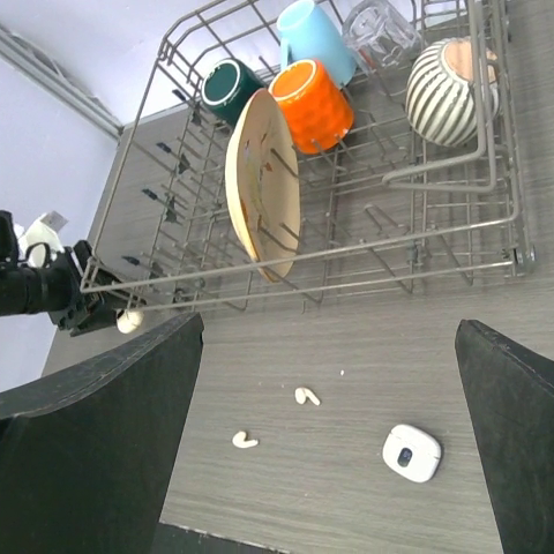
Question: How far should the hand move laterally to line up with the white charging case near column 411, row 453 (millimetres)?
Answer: It's 74mm to the right.

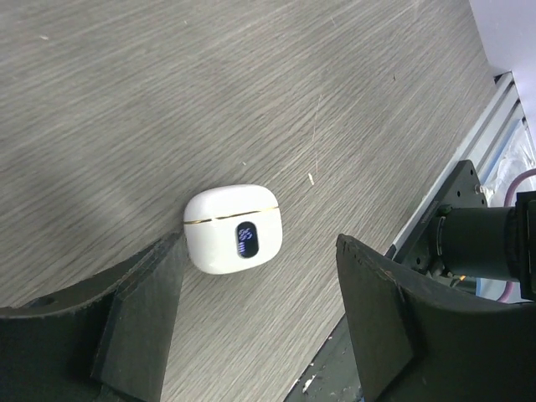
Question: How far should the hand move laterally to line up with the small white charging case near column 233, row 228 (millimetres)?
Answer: It's 14mm to the left.

